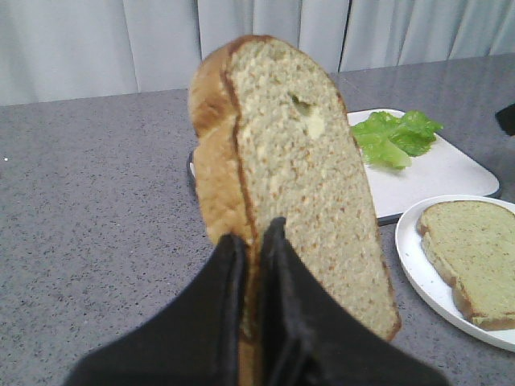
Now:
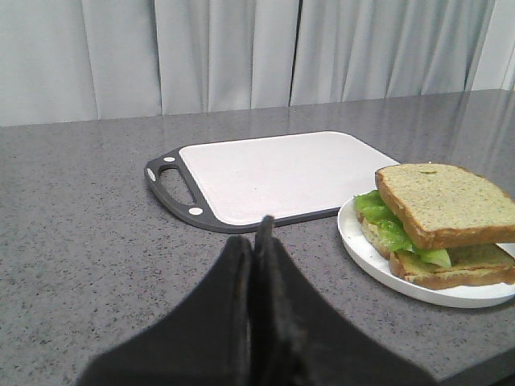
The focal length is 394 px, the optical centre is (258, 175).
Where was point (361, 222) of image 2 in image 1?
[422, 236]
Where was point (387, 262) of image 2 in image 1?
[451, 290]
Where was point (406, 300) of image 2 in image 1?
[471, 340]
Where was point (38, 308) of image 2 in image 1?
[86, 332]
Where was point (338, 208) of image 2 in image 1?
[398, 216]
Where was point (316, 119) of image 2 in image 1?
[369, 90]
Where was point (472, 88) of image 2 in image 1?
out of view
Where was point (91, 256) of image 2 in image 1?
[136, 268]
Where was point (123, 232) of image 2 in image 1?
[167, 239]
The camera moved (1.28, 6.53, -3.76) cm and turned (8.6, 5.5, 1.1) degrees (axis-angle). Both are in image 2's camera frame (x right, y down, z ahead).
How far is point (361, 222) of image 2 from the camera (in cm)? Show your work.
In image 1: (422, 236)
Lens distortion: small
Without the rotation = (422, 236) rotated by (-8.6, -5.5, -1.1) degrees = (386, 292)
Disparity in y = 292 - 222 = 70 px
Pixels from centre = 292 - 175 = 117 px
Depth = (focal length × move down - pixels from centre × move ahead) / disparity = (394 × 6.53 - 117 × (-3.76)) / 70 = (2572.82 - (-439.92)) / 70 = 3012.74 / 70 = 43.0 cm
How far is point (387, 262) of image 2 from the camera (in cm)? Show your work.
In image 1: (451, 290)
Lens distortion: small
Without the rotation = (451, 290) rotated by (-8.6, -5.5, -1.1) degrees = (418, 348)
Disparity in y = 348 - 262 = 86 px
Pixels from centre = 348 - 175 = 173 px
Depth = (focal length × move down - pixels from centre × move ahead) / disparity = (394 × 6.53 - 173 × (-3.76)) / 86 = (2572.82 - (-650.48)) / 86 = 3223.3 / 86 = 37.5 cm
